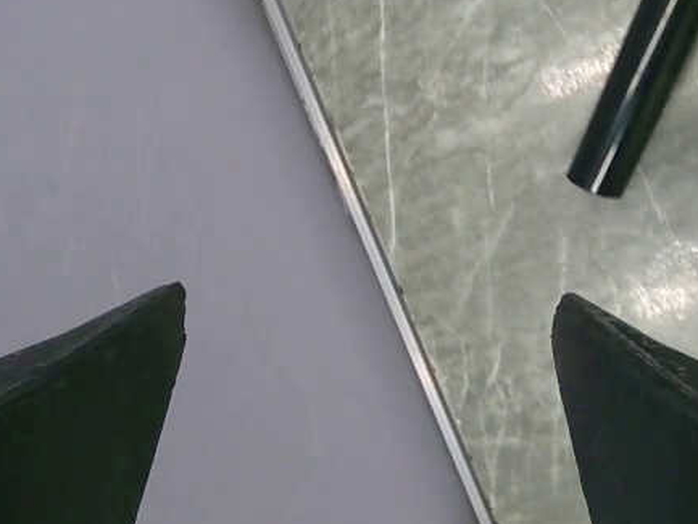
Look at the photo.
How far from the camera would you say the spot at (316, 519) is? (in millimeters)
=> 417mm
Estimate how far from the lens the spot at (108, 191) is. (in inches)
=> 14.1in
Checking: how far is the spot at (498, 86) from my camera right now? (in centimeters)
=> 39.6cm
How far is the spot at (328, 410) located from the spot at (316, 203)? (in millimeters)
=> 157mm
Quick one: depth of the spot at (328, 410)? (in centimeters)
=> 45.0cm
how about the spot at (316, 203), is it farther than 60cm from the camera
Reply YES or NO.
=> NO
